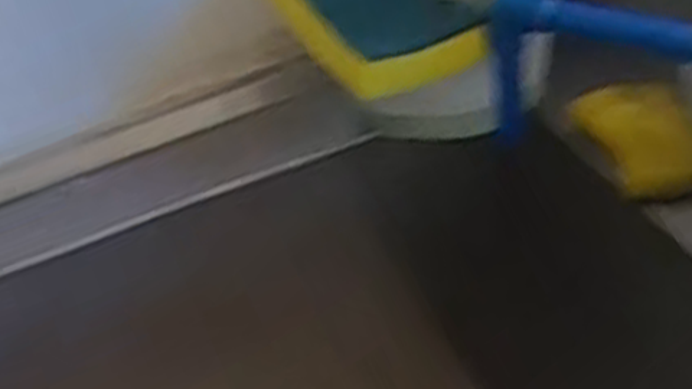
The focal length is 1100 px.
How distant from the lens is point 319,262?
84.6cm

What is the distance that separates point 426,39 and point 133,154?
0.790 ft

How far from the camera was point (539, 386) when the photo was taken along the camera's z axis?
38.89 inches

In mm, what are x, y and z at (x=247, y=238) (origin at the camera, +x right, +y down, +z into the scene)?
(-71, 32, 792)

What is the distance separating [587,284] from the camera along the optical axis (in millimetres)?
930

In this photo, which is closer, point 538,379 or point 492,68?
point 492,68

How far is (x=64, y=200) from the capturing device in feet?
2.504

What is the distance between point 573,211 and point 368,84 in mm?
274

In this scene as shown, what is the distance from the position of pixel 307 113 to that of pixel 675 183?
267 mm

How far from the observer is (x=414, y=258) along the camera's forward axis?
0.879 m

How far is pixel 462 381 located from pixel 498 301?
9.0 cm

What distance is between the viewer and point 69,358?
2.615 feet

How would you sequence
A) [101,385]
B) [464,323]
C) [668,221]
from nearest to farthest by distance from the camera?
[668,221] → [101,385] → [464,323]

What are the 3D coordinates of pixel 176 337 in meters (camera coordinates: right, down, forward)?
(-0.128, 0.109, 0.841)

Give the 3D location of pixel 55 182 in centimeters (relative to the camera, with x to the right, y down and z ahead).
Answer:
(-20.0, -0.8, 76.8)

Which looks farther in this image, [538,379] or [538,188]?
[538,379]

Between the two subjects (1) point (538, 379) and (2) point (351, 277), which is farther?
(1) point (538, 379)

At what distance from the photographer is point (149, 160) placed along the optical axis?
0.788 m

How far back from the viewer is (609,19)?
64.3cm

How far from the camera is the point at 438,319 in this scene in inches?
36.73

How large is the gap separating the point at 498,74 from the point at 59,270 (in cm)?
31.3

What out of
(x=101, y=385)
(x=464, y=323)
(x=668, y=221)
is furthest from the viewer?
(x=464, y=323)

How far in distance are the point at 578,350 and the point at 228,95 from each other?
396 mm
